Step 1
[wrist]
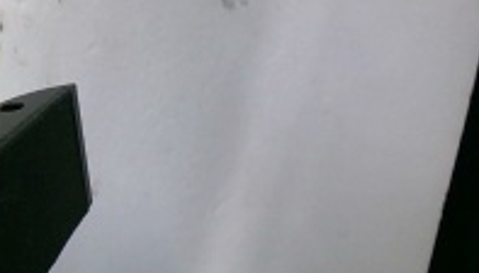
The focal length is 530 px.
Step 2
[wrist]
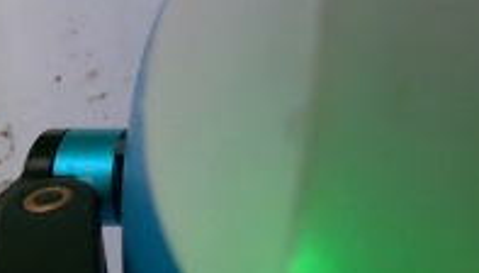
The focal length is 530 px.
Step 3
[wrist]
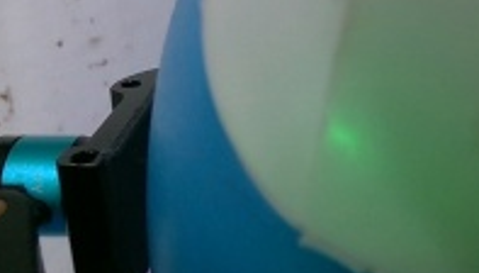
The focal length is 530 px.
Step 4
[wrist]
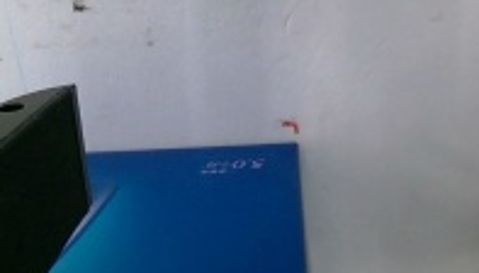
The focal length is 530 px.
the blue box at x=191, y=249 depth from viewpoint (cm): 21.8
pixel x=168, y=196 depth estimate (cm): 26.4
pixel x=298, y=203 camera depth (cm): 24.5
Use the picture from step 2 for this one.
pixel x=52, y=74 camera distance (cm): 23.7
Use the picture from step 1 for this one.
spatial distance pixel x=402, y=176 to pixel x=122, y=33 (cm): 19.8
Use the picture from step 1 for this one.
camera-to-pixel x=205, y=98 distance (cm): 33.2
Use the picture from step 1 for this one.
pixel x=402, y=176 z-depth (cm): 33.7
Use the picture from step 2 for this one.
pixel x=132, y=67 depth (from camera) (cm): 23.4
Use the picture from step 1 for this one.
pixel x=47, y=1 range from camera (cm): 32.4
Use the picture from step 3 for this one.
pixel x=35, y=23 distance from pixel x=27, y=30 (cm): 0.4
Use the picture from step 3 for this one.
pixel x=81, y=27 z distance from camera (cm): 23.4
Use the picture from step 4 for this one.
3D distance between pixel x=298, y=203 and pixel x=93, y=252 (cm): 8.9
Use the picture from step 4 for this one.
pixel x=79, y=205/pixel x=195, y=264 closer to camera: pixel x=79, y=205
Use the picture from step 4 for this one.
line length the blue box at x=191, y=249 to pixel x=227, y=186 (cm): 5.5
